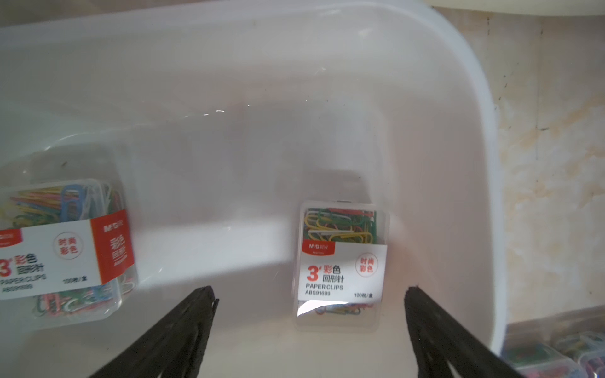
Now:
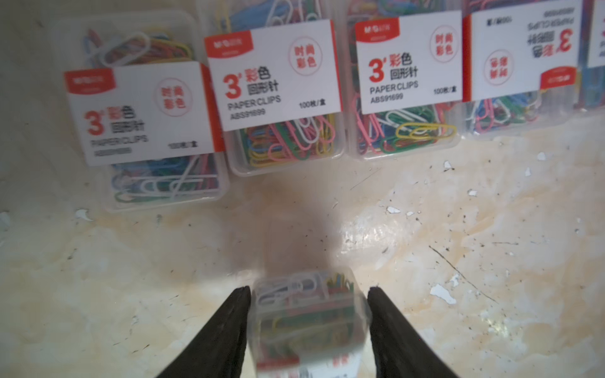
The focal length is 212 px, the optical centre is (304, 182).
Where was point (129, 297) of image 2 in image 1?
out of view
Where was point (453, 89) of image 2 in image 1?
out of view
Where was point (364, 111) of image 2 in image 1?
out of view
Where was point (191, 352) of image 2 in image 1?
on the gripper
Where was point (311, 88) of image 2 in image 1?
out of view
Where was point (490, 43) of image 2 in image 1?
out of view
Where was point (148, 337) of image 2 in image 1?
out of view
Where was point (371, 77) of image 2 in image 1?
out of view
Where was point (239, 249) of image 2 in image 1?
out of view
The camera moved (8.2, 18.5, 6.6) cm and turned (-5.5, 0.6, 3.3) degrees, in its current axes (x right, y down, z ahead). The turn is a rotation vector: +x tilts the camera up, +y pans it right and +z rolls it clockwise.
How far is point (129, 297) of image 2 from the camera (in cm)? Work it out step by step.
In image 1: out of view, so can't triangulate
Depth by eye ~ 11.9 cm
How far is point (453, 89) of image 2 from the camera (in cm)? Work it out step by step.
In image 1: out of view, so can't triangulate
Depth by eye ~ 8.9 cm
